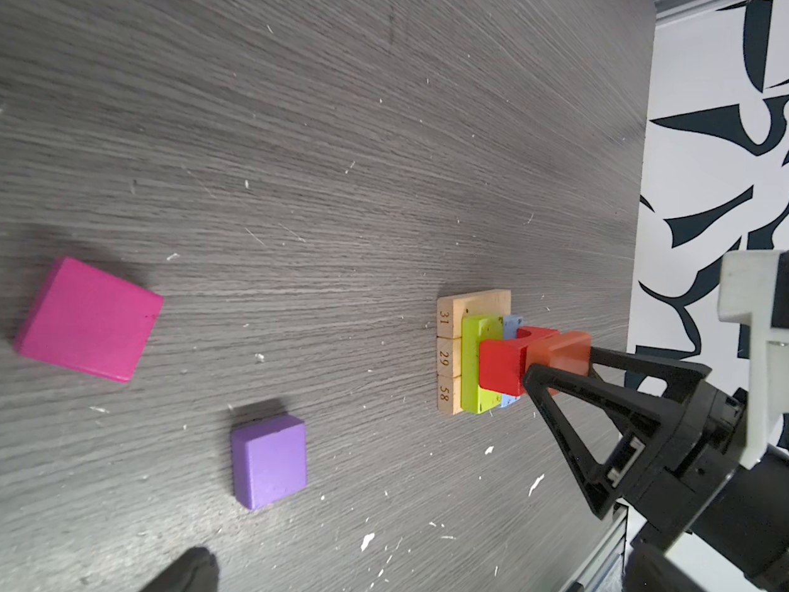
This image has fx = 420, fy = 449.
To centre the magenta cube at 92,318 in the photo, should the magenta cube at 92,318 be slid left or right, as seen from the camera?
right

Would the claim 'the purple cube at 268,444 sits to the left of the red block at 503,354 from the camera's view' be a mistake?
no

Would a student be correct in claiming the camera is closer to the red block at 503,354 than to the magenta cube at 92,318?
no

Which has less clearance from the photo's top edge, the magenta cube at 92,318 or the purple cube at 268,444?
the magenta cube

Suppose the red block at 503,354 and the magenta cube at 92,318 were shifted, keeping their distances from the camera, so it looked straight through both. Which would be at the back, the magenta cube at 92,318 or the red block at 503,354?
the red block

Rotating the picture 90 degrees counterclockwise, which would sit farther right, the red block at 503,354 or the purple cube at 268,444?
the purple cube

